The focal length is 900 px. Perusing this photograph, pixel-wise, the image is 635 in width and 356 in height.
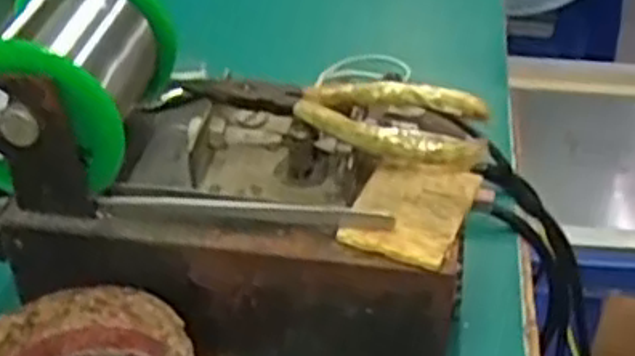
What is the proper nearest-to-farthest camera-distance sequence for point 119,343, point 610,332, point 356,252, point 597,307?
point 356,252
point 119,343
point 610,332
point 597,307

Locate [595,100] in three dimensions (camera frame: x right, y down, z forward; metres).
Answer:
(0.396, -0.111, 1.263)

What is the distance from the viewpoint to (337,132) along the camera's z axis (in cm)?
34.6

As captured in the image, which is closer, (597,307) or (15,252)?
(15,252)

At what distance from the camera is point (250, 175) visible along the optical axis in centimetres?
36.6

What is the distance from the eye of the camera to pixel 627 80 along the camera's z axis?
4.109 feet

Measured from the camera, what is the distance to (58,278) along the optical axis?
14.25 inches

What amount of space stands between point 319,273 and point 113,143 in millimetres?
91

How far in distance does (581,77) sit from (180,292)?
3.423ft

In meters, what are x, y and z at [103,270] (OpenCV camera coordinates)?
(-0.084, 0.036, 0.357)

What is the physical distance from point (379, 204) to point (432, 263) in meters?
0.035

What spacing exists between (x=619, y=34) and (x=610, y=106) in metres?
0.836

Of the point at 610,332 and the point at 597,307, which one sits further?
the point at 597,307

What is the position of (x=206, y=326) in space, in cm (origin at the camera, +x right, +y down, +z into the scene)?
(-4.5, 6.0, 36.5)

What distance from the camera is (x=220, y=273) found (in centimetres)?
34.8

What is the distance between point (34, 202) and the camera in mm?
354

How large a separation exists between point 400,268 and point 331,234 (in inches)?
1.23

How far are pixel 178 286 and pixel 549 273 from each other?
200mm

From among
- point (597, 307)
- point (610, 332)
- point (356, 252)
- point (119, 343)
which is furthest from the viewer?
point (597, 307)

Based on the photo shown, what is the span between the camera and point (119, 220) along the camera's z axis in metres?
0.352

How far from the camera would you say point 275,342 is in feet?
1.201

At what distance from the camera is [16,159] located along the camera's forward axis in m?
0.341

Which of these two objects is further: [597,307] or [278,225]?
[597,307]
